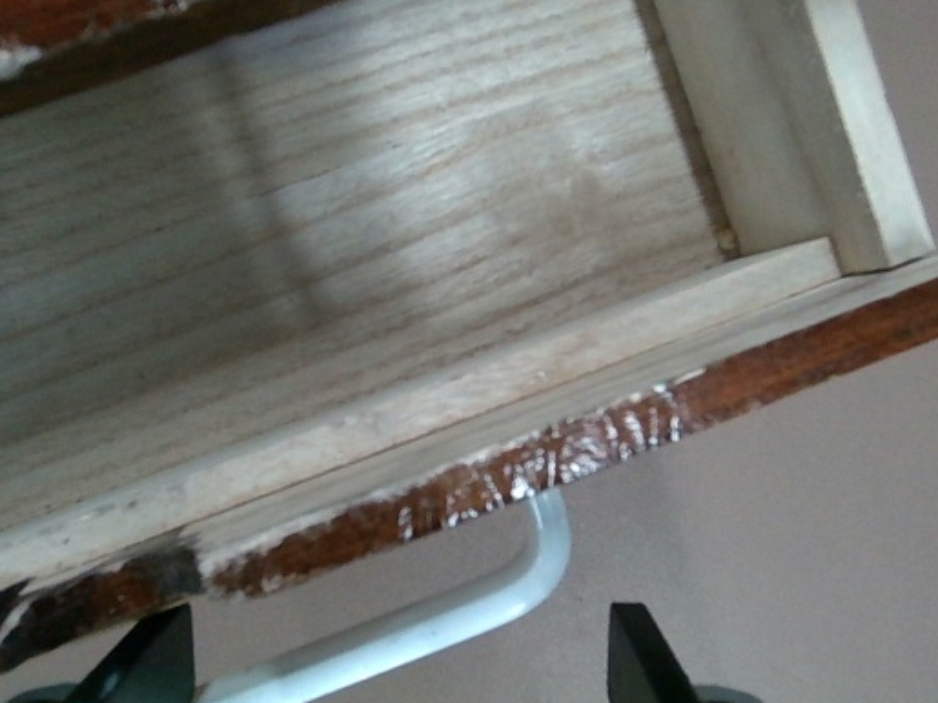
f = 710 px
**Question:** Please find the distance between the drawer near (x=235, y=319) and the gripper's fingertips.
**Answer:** 85 millimeters.

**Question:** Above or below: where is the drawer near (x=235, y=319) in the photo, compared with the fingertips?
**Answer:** Above.

